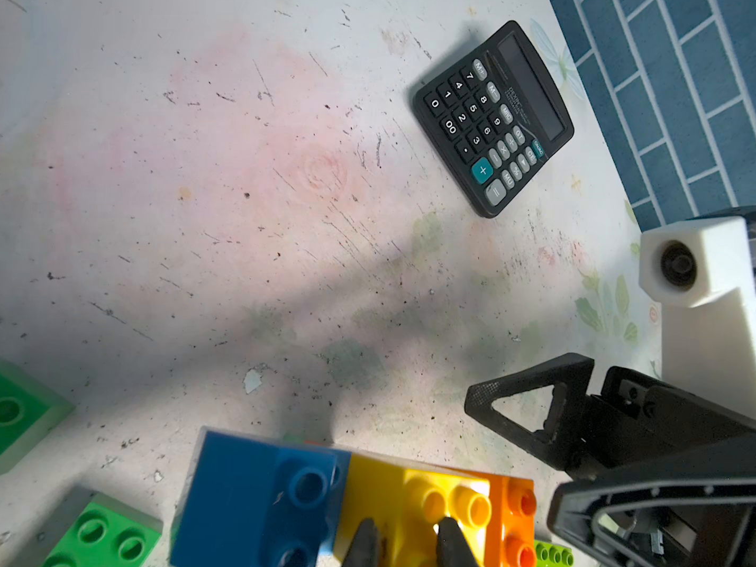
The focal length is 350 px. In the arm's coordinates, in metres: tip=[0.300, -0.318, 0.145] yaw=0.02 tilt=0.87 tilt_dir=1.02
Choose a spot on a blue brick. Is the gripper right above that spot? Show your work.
Blue brick: at (251, 519)
Spot straight below the gripper: (407, 523)
Gap right in the image ≈ -0.036 m
Gap up in the image ≈ 0.003 m
Image right, in the arm's axes = (cos(yaw), sin(yaw)) = (cos(0.02), sin(0.02)) = (1.000, 0.020)
Image up, in the arm's axes = (-sin(yaw), cos(yaw)) = (-0.020, 1.000)
Move = gap right · image right + gap up · image up = -0.036 · (1.000, 0.020) + 0.003 · (-0.020, 1.000) = (-0.036, 0.002) m
New position = tip + move = (0.300, -0.318) + (-0.036, 0.002) = (0.264, -0.316) m
Distance to move = √((-0.036)² + 0.002²) = 0.036 m
Lined up (within 0.02 m)? 0.036 ≥ 0.02, so no
